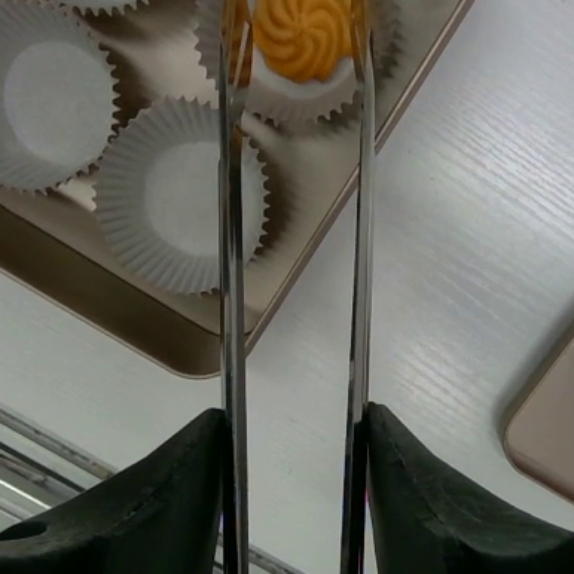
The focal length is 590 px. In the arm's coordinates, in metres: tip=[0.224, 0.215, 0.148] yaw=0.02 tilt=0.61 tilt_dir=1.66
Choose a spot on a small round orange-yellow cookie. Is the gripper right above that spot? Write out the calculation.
Small round orange-yellow cookie: pixel (302, 18)
Where the gripper would land: (319, 314)
Error right in the image ≈ -0.004 m
Error up in the image ≈ 0.117 m
Image right, in the arm's axes = (cos(yaw), sin(yaw)) = (cos(0.02), sin(0.02)) = (1.000, 0.020)
Image up, in the arm's axes = (-sin(yaw), cos(yaw)) = (-0.020, 1.000)
Move = error right * image right + error up * image up = -0.004 * (1.000, 0.020) + 0.117 * (-0.020, 1.000) = (-0.006, 0.117) m
Goal = tip + move = (0.224, 0.215) + (-0.006, 0.117) = (0.218, 0.332) m
Length of the move = sqrt((-0.006)^2 + 0.117^2) = 0.117 m
Lined up (within 0.02 m)? 0.117 >= 0.02, so no
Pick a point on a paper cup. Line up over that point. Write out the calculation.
Paper cup: pixel (27, 85)
Where the gripper would land: (319, 314)
Error right in the image ≈ -0.116 m
Error up in the image ≈ 0.098 m
Image right, in the arm's axes = (cos(yaw), sin(yaw)) = (cos(0.02), sin(0.02)) = (1.000, 0.020)
Image up, in the arm's axes = (-sin(yaw), cos(yaw)) = (-0.020, 1.000)
Move = error right * image right + error up * image up = -0.116 * (1.000, 0.020) + 0.098 * (-0.020, 1.000) = (-0.118, 0.096) m
Goal = tip + move = (0.224, 0.215) + (-0.118, 0.096) = (0.106, 0.311) m
Length of the move = sqrt((-0.118)^2 + 0.096^2) = 0.152 m
Lined up already (within 0.02 m)? 0.152 >= 0.02, so no
